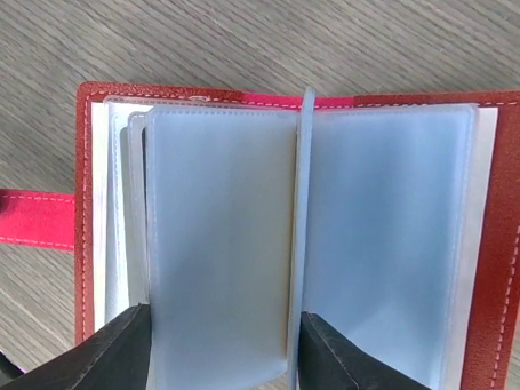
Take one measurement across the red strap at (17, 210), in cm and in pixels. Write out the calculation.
Physical size: about 1.9 cm
Edge pixels: (15, 244), (19, 190)
Size in pixels = sqrt((19 - 15)^2 + (244 - 190)^2) = 54 px
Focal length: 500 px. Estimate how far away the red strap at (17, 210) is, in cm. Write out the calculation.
Depth = focal length * physical size / size in pixels = 500 * 1.9 / 54 = 17.6 cm
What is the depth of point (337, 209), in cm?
15.5
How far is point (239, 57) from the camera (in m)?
0.183
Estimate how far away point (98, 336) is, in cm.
11.9
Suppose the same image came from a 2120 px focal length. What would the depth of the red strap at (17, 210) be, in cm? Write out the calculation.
Depth = focal length * physical size / size in pixels = 2120 * 1.9 / 54 = 74.6 cm
